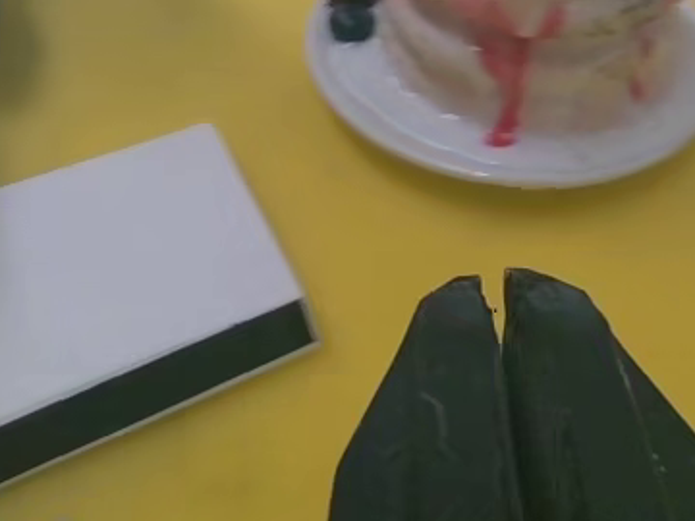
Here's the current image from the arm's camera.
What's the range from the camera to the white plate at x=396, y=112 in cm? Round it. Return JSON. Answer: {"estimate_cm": 20}
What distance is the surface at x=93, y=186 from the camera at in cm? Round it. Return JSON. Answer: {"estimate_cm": 19}
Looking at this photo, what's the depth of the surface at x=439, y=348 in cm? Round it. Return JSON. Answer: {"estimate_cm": 8}
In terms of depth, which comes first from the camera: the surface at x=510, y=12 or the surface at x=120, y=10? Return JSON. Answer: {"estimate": "surface at x=510, y=12"}
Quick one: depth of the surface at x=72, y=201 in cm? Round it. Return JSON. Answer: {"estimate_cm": 19}
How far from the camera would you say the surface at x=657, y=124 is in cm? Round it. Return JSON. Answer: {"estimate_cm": 19}
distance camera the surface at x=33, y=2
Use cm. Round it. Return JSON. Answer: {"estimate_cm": 26}
